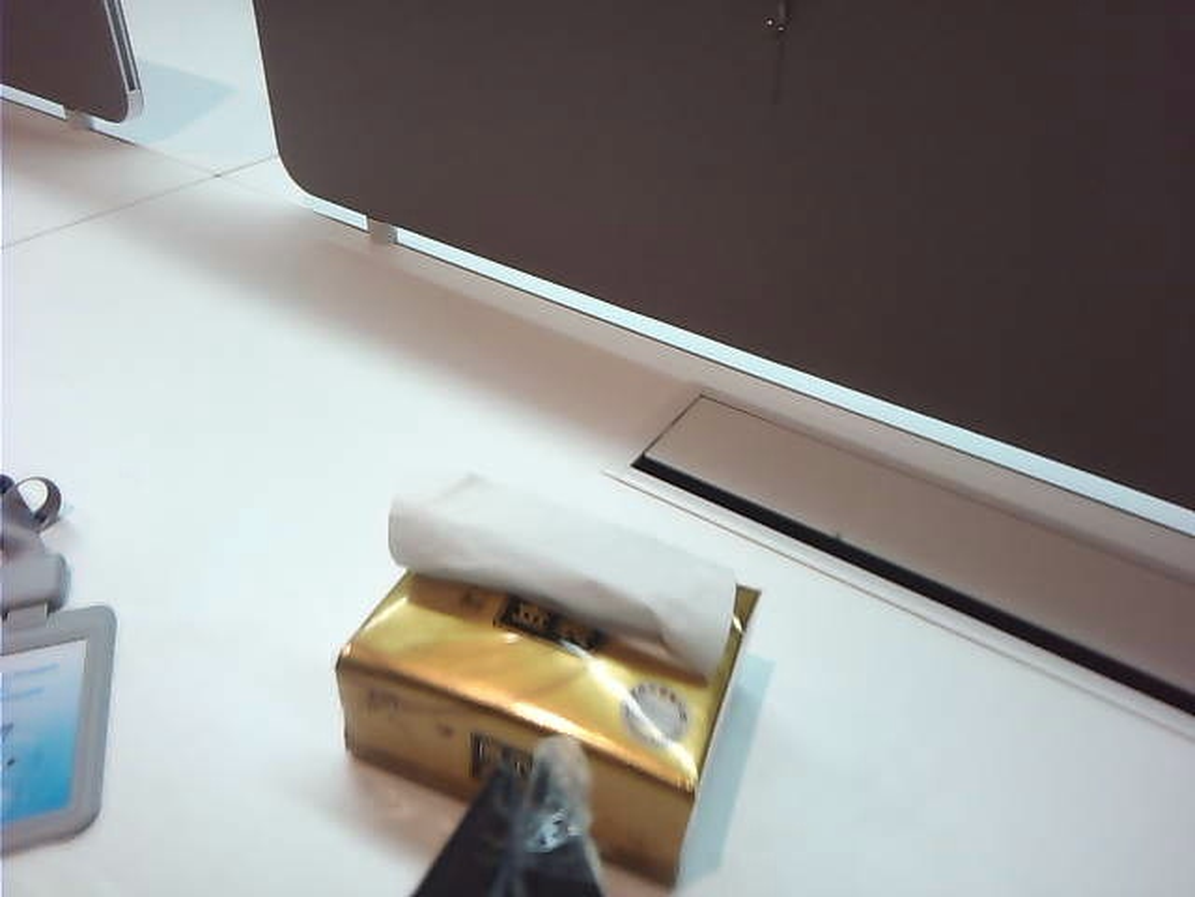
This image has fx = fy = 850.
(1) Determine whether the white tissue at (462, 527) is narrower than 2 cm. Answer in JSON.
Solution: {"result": false}
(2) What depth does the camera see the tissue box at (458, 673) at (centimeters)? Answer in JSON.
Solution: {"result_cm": 29.7}
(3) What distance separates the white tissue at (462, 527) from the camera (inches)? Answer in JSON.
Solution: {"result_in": 12.3}
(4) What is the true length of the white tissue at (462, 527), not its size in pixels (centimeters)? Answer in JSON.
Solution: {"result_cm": 13.1}
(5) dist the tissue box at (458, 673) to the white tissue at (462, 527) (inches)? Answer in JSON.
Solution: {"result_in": 2.0}
